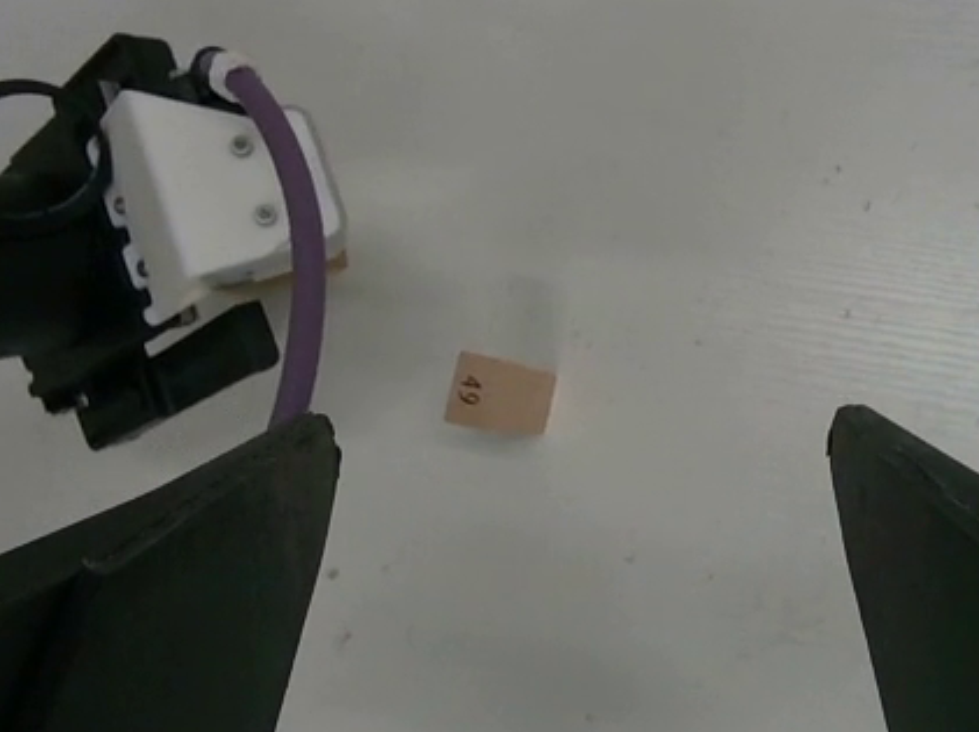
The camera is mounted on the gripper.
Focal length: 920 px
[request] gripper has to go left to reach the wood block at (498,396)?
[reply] Yes
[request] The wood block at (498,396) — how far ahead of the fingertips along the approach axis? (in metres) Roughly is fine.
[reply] 0.10
